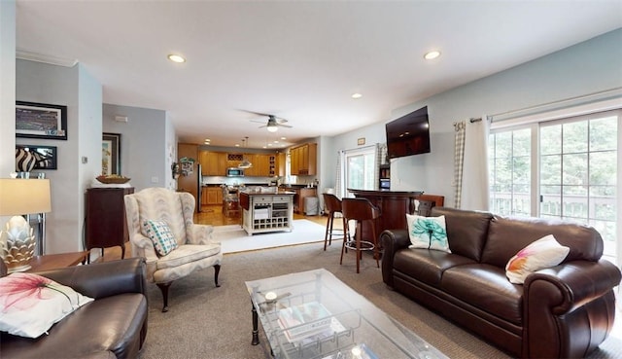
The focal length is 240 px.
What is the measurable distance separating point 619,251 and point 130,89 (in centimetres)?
622

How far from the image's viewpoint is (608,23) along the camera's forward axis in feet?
6.96

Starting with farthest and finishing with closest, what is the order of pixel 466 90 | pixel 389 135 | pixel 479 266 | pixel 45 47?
pixel 389 135 > pixel 466 90 > pixel 45 47 > pixel 479 266

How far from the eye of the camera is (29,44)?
2.47 m

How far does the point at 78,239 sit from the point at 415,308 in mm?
3937

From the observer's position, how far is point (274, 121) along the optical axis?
503 cm

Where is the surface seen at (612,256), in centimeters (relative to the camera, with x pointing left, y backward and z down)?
(-297, -236, 76)

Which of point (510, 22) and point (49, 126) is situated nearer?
point (510, 22)

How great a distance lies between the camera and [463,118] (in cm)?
352

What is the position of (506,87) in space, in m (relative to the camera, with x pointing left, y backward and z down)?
(-2.47, -3.02, -1.17)

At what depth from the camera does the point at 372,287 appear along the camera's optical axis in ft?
8.71

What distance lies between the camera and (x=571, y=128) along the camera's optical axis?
8.54 ft

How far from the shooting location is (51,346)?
1052mm

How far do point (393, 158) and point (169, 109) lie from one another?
4.39 meters

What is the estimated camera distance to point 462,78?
10.8ft

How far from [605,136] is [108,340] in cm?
424

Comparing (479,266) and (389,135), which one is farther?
(389,135)

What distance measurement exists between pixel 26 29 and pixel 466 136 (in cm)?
507

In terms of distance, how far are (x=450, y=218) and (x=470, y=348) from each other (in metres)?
1.26

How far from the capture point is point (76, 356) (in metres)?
1.01

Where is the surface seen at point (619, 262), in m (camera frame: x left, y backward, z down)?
(-2.92, -2.27, 0.78)

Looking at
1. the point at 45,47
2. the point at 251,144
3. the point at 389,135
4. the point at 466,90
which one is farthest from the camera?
the point at 251,144
